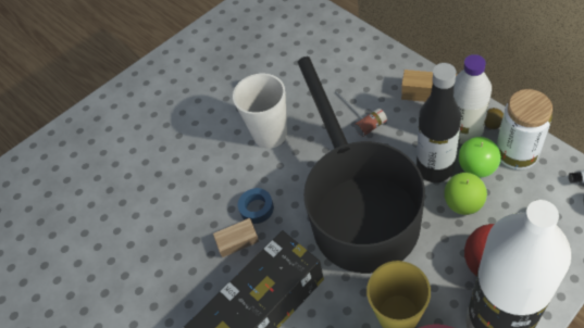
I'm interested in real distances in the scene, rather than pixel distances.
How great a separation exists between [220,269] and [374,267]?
8.96 inches

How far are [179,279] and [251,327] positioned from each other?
0.172 m

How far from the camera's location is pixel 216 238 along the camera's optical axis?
943 millimetres

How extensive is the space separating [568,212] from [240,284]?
0.494 metres

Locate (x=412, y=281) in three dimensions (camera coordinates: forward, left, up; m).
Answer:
(0.830, -0.162, -0.158)

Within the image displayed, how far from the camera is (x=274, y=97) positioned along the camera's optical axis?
102.2 centimetres

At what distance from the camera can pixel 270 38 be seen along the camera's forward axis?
1.187m

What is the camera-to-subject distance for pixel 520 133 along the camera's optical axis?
34.56 inches

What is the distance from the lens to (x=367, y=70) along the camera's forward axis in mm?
1113

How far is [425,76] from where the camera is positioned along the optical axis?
1.036 metres

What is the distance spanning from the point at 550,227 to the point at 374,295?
31.2 centimetres

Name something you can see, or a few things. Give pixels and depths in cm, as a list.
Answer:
- cup (398, 295): 87.3 cm
- bottle (438, 127): 84.9 cm
- box (248, 311): 82.6 cm

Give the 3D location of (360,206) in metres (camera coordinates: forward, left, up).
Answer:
(0.958, -0.106, -0.066)

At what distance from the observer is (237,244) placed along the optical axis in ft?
3.070

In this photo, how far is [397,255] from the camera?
874mm
